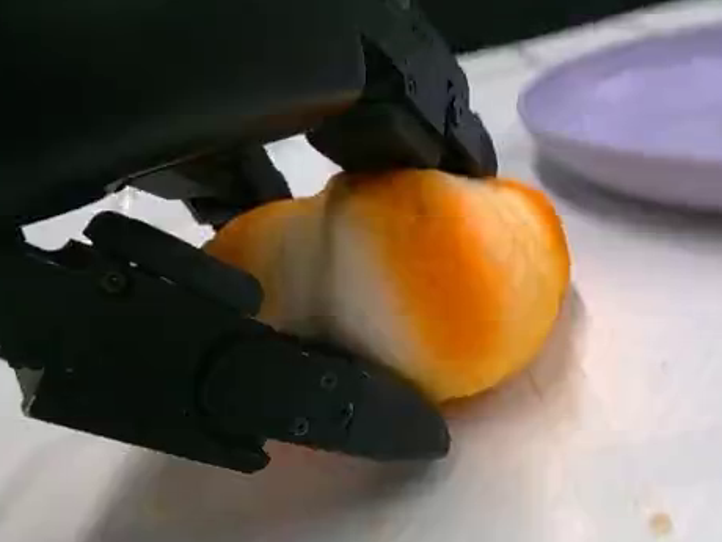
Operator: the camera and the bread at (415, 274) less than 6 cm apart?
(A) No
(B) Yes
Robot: A
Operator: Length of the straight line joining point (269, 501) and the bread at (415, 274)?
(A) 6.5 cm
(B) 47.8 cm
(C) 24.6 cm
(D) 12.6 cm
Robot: A
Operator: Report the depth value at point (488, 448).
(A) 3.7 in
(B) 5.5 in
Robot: B
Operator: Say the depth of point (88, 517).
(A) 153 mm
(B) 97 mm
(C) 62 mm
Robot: A
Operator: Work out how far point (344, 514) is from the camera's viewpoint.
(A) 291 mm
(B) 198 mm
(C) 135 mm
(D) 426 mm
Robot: C
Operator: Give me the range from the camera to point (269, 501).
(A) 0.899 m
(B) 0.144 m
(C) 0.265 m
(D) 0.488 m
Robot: B
